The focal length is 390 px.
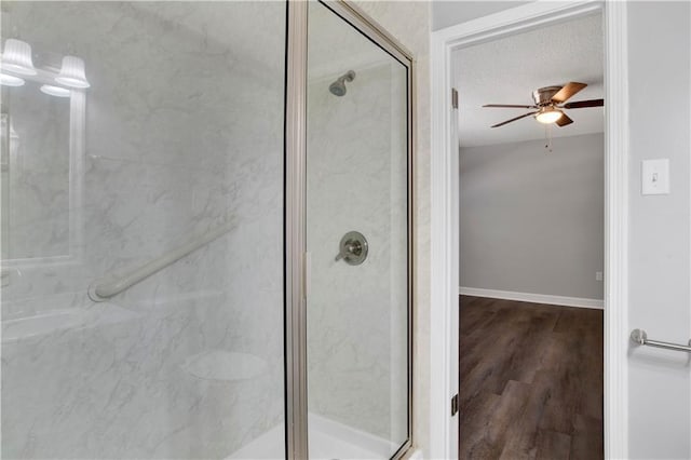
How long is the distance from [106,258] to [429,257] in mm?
1336

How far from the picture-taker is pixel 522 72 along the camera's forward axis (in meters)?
3.06

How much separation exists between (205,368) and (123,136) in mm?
1060

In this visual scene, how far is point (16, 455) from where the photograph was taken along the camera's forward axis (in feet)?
4.36

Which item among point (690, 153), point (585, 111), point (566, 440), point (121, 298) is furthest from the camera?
point (585, 111)

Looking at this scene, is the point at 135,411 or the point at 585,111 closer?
the point at 135,411

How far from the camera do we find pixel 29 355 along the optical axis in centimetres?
135

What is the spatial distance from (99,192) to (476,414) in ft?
7.78

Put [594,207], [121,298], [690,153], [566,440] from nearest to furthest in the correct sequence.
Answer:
[690,153]
[121,298]
[566,440]
[594,207]

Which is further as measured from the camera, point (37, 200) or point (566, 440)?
point (566, 440)

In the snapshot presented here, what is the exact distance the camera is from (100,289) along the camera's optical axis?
1.48m

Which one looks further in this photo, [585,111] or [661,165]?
[585,111]

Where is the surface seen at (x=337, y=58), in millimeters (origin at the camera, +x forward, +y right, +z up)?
(1487, -31, 654)

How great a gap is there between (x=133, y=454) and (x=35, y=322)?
0.69m

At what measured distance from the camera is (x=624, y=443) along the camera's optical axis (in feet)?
4.39

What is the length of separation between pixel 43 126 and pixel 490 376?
3079mm

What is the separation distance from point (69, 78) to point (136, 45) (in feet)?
0.95

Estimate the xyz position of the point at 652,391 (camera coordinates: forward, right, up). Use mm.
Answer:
(1293, 1021, -536)

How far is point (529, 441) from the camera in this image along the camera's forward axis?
214 centimetres

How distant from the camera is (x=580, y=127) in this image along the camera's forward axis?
188 inches

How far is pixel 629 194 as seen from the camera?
4.33 feet

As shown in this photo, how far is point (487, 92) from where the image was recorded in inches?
138

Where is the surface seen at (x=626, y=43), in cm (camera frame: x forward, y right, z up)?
(133, 96, 64)
